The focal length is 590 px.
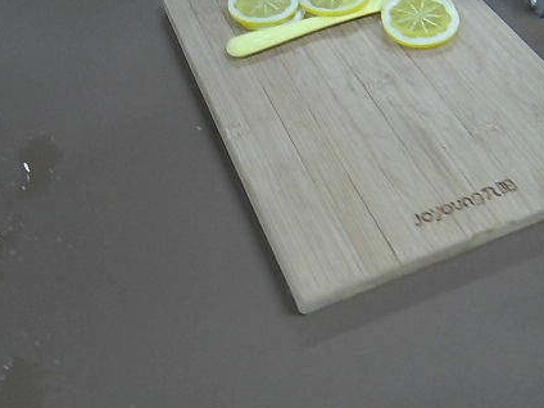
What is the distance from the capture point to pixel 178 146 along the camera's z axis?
442 millimetres

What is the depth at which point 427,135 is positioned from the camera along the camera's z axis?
40.3 cm

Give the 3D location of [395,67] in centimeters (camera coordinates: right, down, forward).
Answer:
(9.3, -10.2, 44.4)

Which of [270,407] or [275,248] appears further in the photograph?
[275,248]

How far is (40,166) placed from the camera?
17.46 inches

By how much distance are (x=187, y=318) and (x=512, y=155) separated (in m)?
0.233

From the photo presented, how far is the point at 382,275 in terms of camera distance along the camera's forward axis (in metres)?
0.347

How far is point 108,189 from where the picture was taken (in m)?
0.425

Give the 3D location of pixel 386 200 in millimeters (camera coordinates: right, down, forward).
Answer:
(73, -2, 375)

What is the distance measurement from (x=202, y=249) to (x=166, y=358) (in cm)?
7.5

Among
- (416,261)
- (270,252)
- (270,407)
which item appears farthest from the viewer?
(270,252)

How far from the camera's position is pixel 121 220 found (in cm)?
40.8

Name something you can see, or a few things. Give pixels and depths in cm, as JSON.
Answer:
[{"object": "cutting board", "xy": [384, 148], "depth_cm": 40.0}]

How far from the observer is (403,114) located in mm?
416

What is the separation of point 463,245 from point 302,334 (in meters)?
0.111

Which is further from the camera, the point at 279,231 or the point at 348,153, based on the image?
the point at 348,153

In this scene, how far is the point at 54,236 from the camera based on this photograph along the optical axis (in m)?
0.405

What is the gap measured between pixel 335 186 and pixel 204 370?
14.1 centimetres
